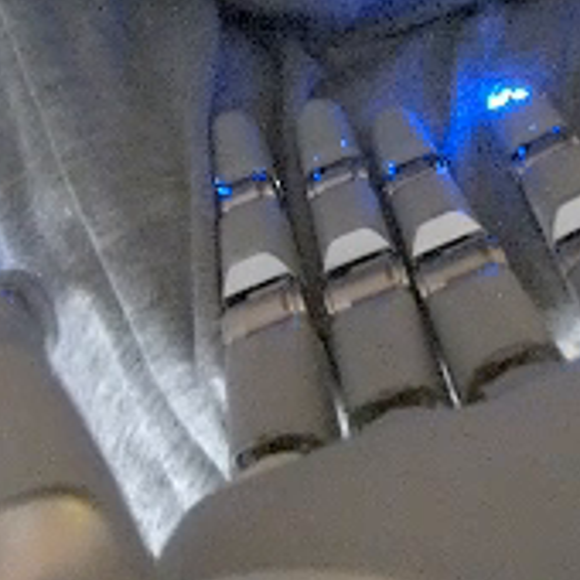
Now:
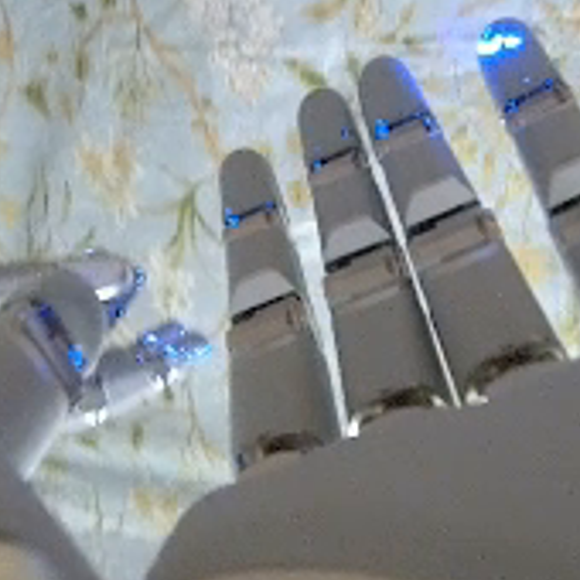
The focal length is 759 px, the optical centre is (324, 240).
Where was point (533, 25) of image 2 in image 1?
out of view
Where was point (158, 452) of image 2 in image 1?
out of view
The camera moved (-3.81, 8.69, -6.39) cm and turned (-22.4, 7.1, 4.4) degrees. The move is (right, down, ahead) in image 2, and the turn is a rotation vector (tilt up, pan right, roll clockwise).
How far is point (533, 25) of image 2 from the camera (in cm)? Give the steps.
Match in image 1: out of view, so can't triangulate
Depth by eye ≈ 60.2 cm
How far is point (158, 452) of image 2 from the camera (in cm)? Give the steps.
Match in image 1: out of view, so can't triangulate
Depth by eye ≈ 96.3 cm
